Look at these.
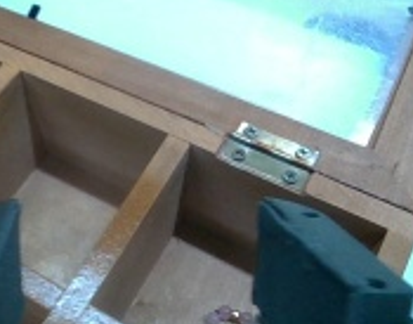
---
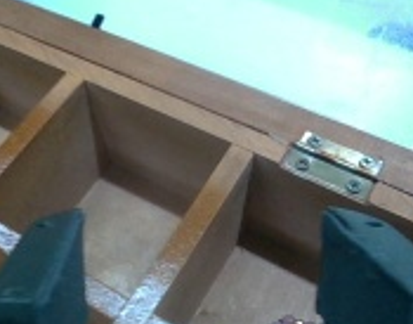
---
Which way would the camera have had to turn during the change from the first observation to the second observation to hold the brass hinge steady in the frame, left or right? right
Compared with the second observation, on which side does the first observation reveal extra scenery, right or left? right
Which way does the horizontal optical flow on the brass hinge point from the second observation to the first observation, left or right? left
